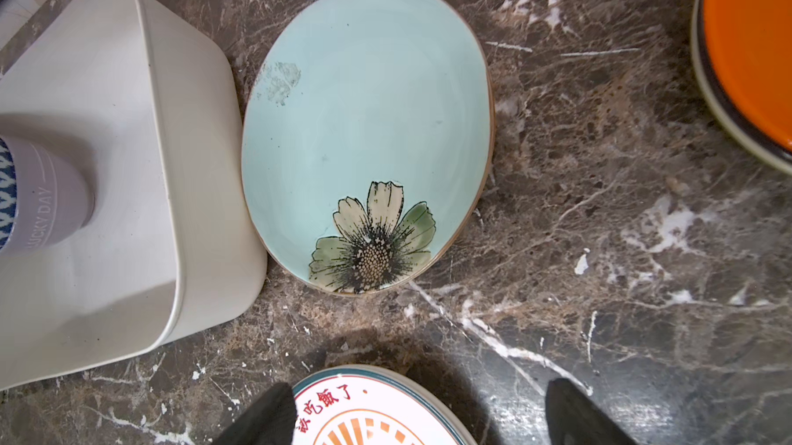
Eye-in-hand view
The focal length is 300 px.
Q: What lateral correction lines the TCP up with the teal floral plate @ (367, 127), in cm?
A: Left 3.7 cm
Q: Distance, please: fingertips to the orange plate @ (772, 9). I need it in cm.
A: 20.9 cm
Q: How far is the teal floral plate @ (367, 127) in front of your fingers, counting only the gripper's forward direction, in cm?
A: 16.0 cm
